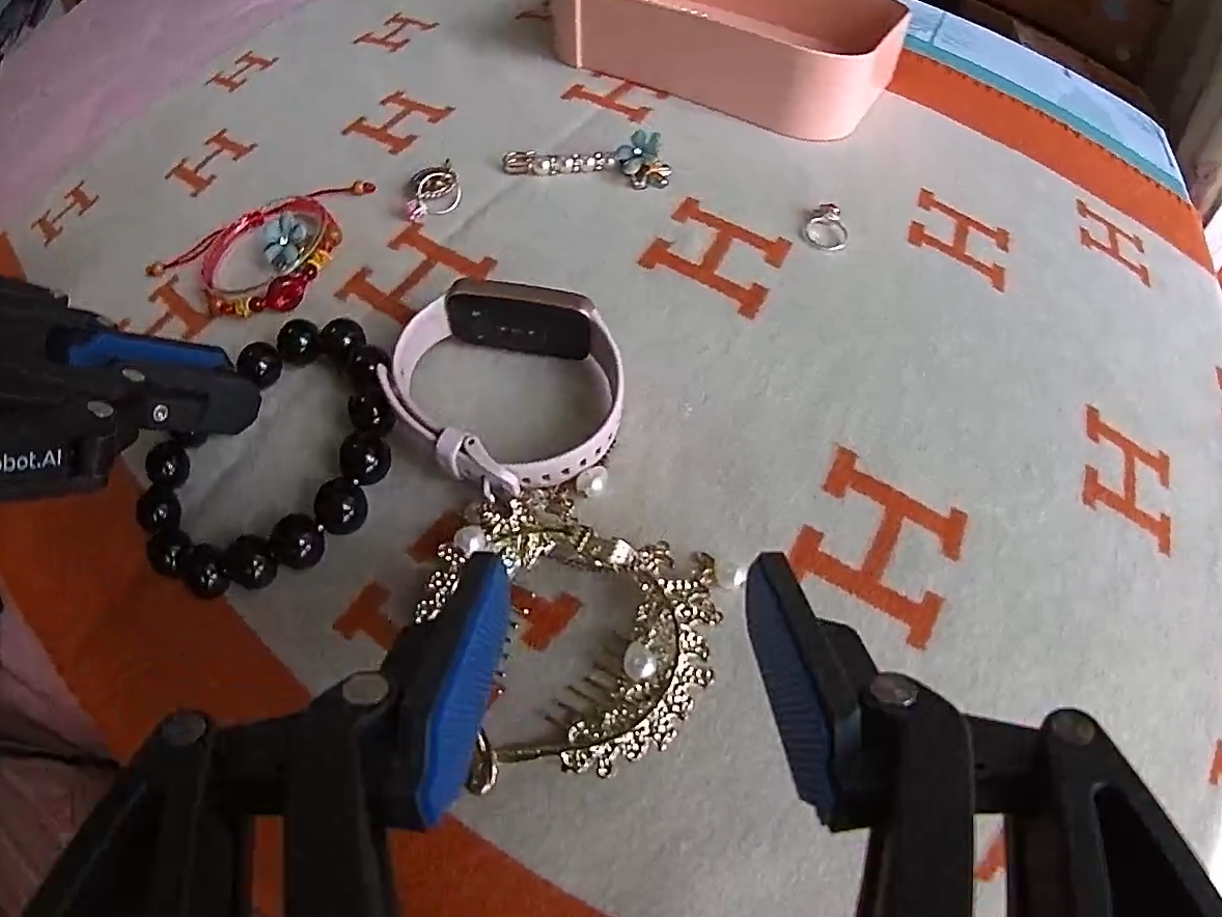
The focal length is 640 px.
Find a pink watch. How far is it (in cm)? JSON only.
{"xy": [518, 317], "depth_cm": 18.0}
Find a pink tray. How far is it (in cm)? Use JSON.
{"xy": [794, 50], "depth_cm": 23.3}
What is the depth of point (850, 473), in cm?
17.4
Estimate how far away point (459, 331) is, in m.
0.188
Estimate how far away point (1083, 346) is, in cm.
20.6
